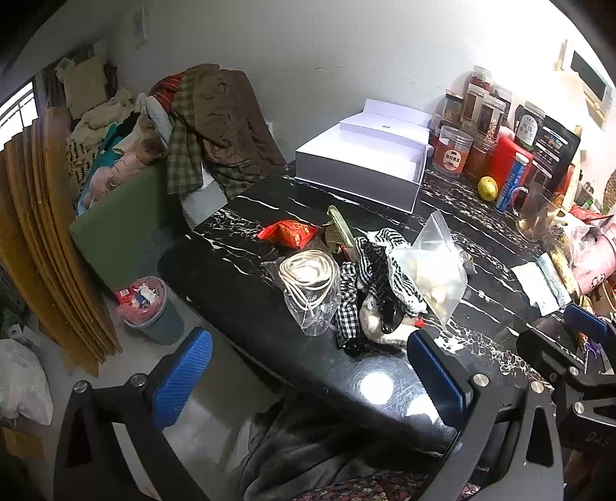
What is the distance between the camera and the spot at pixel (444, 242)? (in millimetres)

184 millimetres

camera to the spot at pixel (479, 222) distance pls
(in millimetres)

369 millimetres

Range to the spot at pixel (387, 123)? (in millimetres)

542 millimetres

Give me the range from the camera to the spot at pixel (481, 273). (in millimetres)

286 millimetres

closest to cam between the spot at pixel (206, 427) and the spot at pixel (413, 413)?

The spot at pixel (413, 413)

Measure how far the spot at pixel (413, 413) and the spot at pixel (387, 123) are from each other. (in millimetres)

649 millimetres

